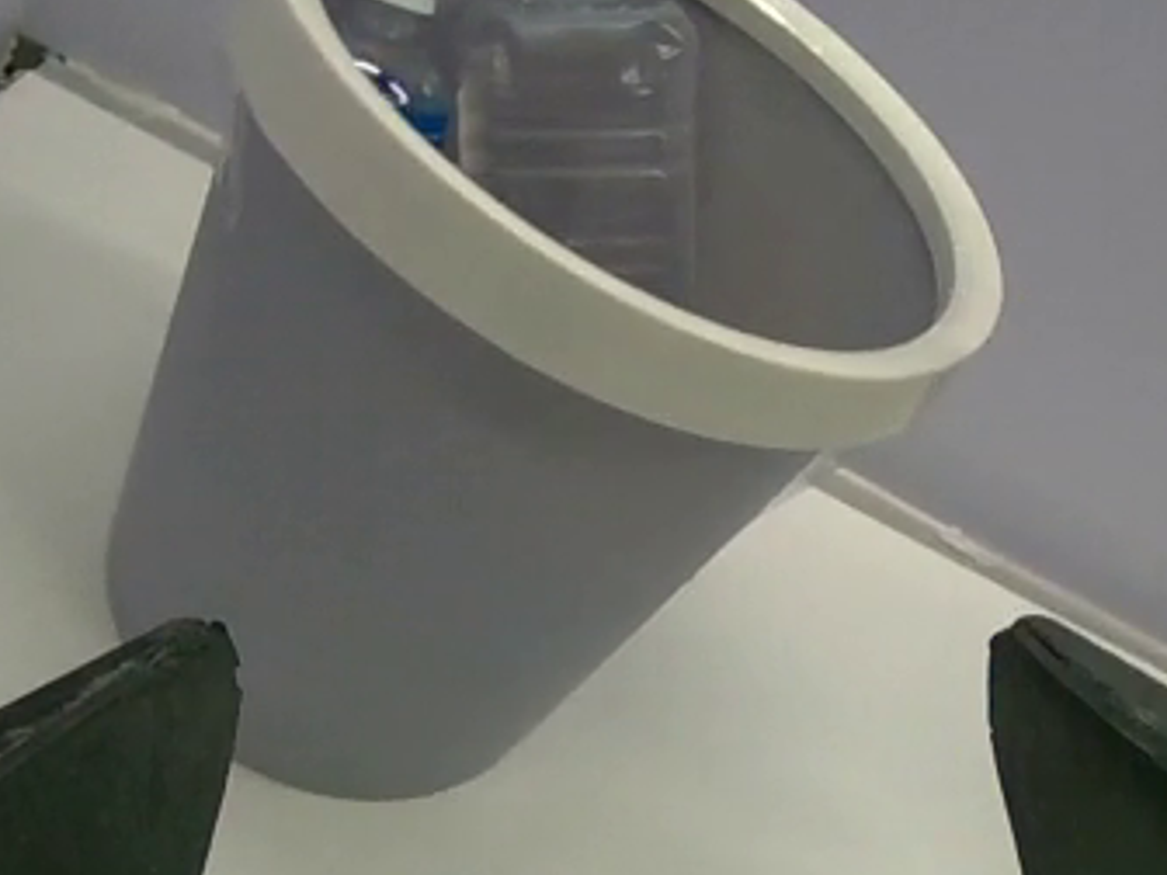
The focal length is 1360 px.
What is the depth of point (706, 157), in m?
0.522
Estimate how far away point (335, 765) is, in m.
0.489
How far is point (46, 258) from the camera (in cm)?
61.3
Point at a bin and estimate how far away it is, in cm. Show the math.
Pixel: (435, 460)
Edges: (230, 48), (697, 568)
Size in the image = sqrt((697 - 230)^2 + (568 - 48)^2) = 699 px
Physical size ≈ 20.0 cm
Distance from the camera = focal length * physical size / size in the image = 1360 * 20.0 / 699 = 38.9 cm
